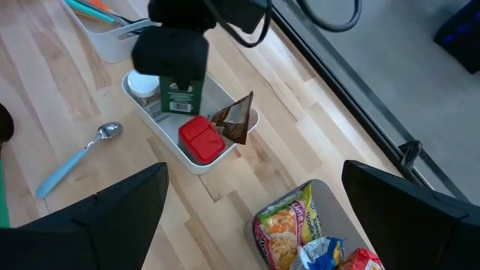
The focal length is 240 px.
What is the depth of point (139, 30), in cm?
44.2
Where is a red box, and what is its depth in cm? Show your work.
Location: (202, 142)
Endpoints: (186, 123), (215, 157)
Apparent size = √((215 − 186)² + (157 − 123)²) = 45 px
Physical size ≈ 6.6 cm
Distance from the camera = focal length × physical size ÷ apparent size = 240 × 6.6 ÷ 45 = 35.2 cm
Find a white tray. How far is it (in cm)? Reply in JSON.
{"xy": [217, 100], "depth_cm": 46.2}
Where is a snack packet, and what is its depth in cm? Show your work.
Location: (287, 226)
Endpoints: (260, 248), (317, 215)
Apparent size = √((317 − 260)² + (248 − 215)²) = 66 px
Physical size ≈ 9.4 cm
Distance from the camera = focal length × physical size ÷ apparent size = 240 × 9.4 ÷ 66 = 34.2 cm
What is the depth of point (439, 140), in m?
1.77
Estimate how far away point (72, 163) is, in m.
0.37
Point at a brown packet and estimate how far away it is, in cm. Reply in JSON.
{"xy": [229, 120], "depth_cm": 40.3}
